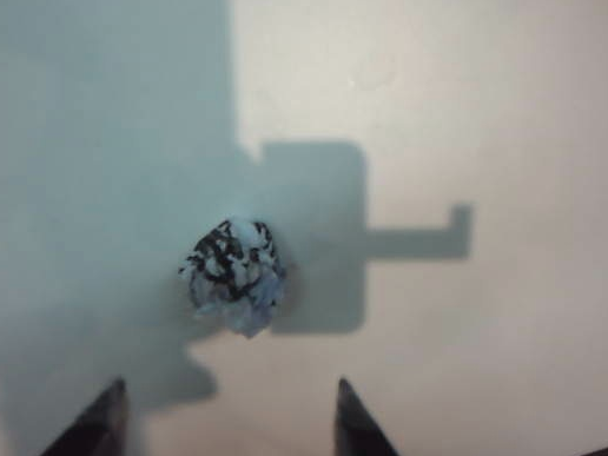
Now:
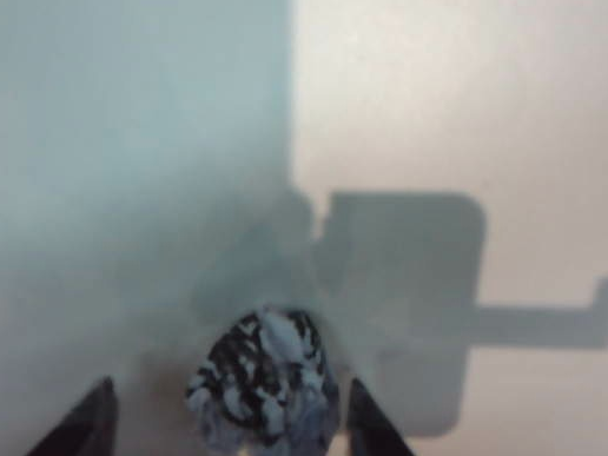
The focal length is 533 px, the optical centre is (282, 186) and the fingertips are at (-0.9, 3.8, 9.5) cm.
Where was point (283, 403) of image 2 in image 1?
[245, 265]
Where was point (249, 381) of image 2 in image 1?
[222, 252]
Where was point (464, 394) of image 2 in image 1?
[367, 297]
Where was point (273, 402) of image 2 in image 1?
[239, 263]
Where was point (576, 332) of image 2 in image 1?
[442, 246]
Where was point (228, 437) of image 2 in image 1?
[207, 296]
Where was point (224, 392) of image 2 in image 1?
[206, 263]
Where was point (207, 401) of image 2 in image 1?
[194, 271]
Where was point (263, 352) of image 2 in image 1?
[232, 237]
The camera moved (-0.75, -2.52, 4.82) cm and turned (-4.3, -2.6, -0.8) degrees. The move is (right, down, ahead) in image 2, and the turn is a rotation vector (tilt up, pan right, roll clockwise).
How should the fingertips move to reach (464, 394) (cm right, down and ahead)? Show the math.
In image 1: (367, 297)
Lens distortion: small
With the camera's turn undone = (367, 297) rotated by (4.3, 2.6, 0.8) degrees = (389, 258)
Disparity in y = 258 - 394 = -136 px
Pixels from centre = 258 - 186 = 72 px
Depth = (focal length * move down - pixels from centre * move ahead) / disparity = (533 * (-2.52) - 72 * 4.82) / (-136) = (-1343.16 - 347.04) / (-136) = -1690.2 / (-136) = 12.4 cm
Right of the camera = (x - centre x) * depth / focal length = (464 - 282) * 12.4 / 533 = 4.2 cm
Down from the camera = (y - centre y) * depth / focal length = (394 - 186) * 12.4 / 533 = 4.8 cm
Offset = (right, down, depth) - fingertips = (4.2, 4.8, 12.4) - (-0.9, 3.8, 9.5) = (5.1, 1.0, 2.9) cm
Is that point where the fingertips would close? no
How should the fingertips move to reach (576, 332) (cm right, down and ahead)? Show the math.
In image 1: (442, 246)
Lens distortion: small
With the camera's turn undone = (442, 246) rotated by (4.3, 2.6, 0.8) degrees = (467, 209)
Disparity in y = 209 - 332 = -123 px
Pixels from centre = 209 - 186 = 23 px
Depth = (focal length * move down - pixels from centre * move ahead) / disparity = (533 * (-2.52) - 23 * 4.82) / (-123) = (-1343.16 - 110.86) / (-123) = -1454.02 / (-123) = 11.8 cm
Right of the camera = (x - centre x) * depth / focal length = (576 - 282) * 11.8 / 533 = 6.5 cm
Down from the camera = (y - centre y) * depth / focal length = (332 - 186) * 11.8 / 533 = 3.2 cm
Offset = (right, down, depth) - fingertips = (6.5, 3.2, 11.8) - (-0.9, 3.8, 9.5) = (7.4, -0.6, 2.3) cm
Is that point where the fingertips would close? no
